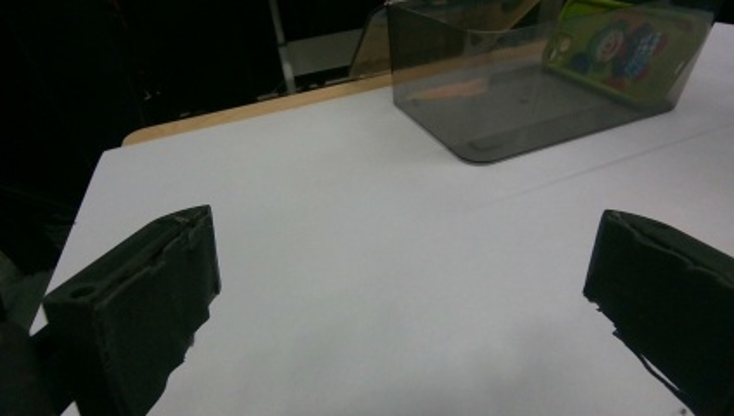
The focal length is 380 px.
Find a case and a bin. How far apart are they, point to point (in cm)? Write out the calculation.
Case: at (624, 44), depth ≈ 27.4 cm
Bin: at (520, 111), depth ≈ 27.5 cm
Difference across the image ≈ 9.1 cm
Depth difference = 27.5 − 27.4 = 0.1 cm
Total distance = √(difference across the image² + depth difference²) = √(9.1² + 0.1²) = 9.1 cm
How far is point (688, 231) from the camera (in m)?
0.22
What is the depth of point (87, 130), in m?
1.20
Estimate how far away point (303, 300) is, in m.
0.21
